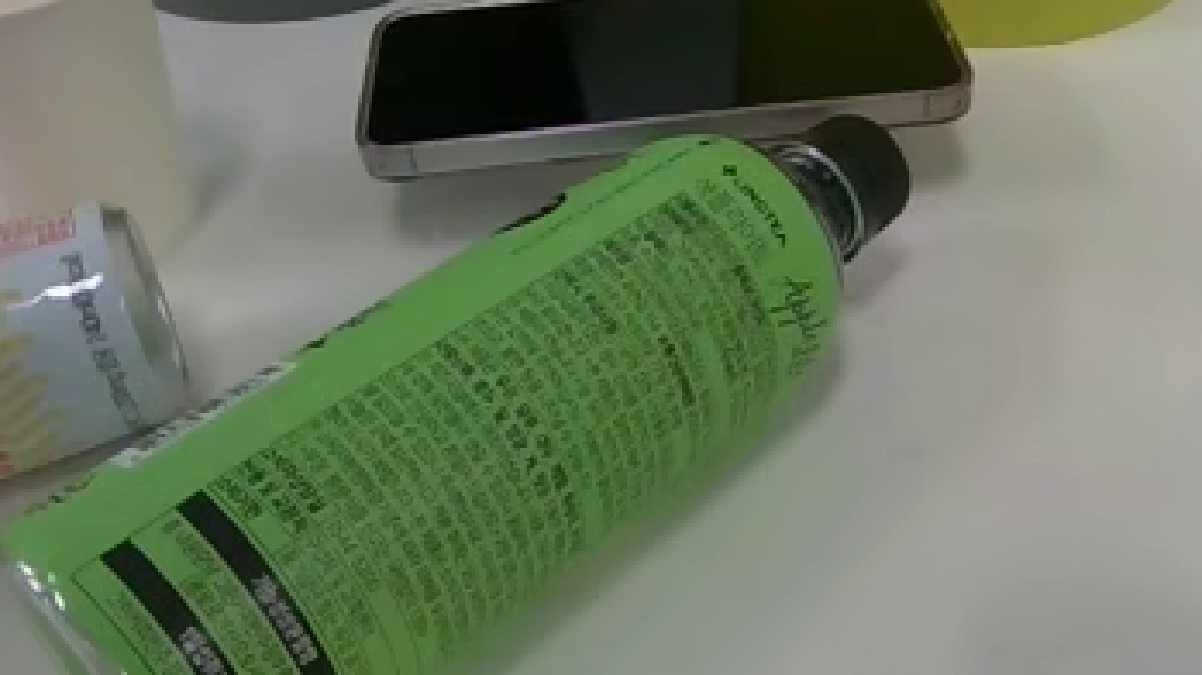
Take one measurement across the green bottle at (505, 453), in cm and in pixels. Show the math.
Real size ≈ 6.0 cm
Endpoints: (407, 289), (576, 570)
Size in pixels = √((576 - 407)² + (570 - 289)²) = 328 px
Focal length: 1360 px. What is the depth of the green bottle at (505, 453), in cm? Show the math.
Depth = focal length × real size / size in pixels = 1360 × 6.0 / 328 = 24.9 cm
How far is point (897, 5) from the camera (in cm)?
38.8
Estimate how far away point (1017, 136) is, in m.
0.40
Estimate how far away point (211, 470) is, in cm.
21.4
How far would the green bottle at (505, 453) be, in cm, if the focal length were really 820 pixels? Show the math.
Depth = focal length × real size / size in pixels = 820 × 6.0 / 328 = 15.0 cm
